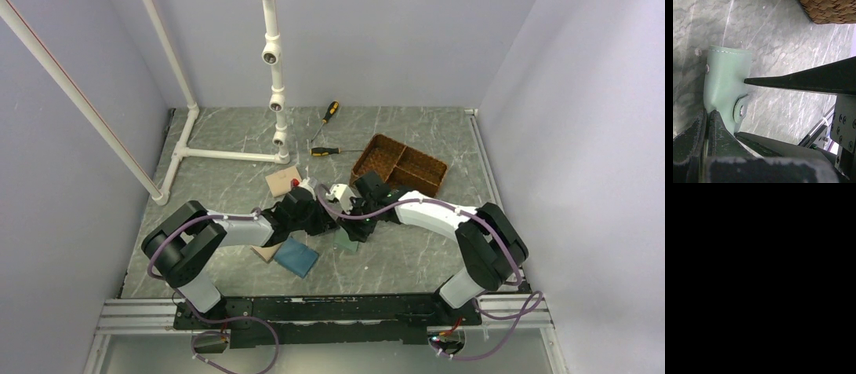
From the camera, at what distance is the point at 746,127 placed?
10.01 inches

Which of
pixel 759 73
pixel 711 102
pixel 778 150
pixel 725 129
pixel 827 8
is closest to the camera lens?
pixel 725 129

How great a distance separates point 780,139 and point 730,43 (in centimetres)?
20.2

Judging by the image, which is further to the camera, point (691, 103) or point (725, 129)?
point (691, 103)

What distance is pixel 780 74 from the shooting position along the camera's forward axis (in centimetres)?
29.5

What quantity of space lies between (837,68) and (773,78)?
0.161 feet

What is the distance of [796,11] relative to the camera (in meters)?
0.288

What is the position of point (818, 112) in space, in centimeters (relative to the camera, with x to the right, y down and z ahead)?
(10.8, 4.4, 47.9)

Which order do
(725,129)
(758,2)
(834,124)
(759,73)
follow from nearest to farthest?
(725,129)
(834,124)
(758,2)
(759,73)

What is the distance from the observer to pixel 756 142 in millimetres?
172

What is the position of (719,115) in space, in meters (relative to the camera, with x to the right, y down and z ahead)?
(-0.028, 0.015, 0.126)

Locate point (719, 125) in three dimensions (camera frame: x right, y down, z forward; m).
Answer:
(-0.023, 0.017, 0.107)

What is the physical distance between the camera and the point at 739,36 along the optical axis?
20.3cm

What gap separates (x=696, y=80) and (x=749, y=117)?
10.0cm

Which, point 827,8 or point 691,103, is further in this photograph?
point 827,8

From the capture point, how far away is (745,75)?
0.168 m

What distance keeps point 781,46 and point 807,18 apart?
3.02 inches

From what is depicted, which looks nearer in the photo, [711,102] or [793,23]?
[711,102]

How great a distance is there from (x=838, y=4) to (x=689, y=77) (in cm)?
20.1

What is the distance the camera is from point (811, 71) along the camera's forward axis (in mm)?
147

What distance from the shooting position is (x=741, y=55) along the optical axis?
6.04 inches

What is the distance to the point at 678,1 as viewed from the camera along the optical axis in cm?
13.8

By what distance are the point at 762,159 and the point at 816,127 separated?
47.6 centimetres
